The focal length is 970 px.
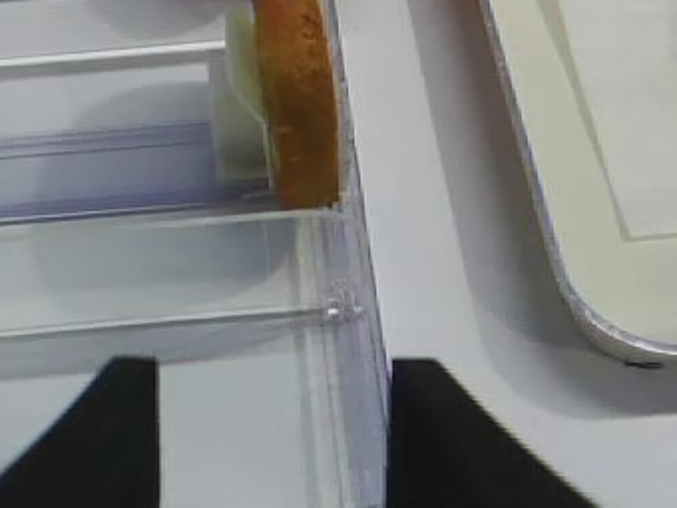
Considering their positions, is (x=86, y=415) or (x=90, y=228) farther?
(x=90, y=228)

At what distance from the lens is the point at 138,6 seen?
386 mm

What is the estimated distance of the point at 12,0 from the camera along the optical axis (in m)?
0.388

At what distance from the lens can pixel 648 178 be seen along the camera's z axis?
34.0cm

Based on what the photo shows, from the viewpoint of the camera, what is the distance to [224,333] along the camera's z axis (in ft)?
1.021

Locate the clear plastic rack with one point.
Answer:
[82, 178]

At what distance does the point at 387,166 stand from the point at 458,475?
26.1 cm

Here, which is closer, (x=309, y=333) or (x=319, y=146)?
(x=319, y=146)

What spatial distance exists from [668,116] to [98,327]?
0.692 feet

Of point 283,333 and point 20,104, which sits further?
point 20,104

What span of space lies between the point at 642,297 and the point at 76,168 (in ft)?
0.643

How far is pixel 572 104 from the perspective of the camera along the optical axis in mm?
356

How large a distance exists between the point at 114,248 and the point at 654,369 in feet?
0.578

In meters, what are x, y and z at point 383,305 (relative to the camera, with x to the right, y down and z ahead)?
(0.014, 0.017, 0.317)

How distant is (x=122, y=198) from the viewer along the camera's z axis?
1.107 feet

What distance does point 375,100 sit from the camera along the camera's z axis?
36.1 centimetres

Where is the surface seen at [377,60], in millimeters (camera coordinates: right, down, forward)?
(15, -74, 371)

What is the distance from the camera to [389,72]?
0.368 meters
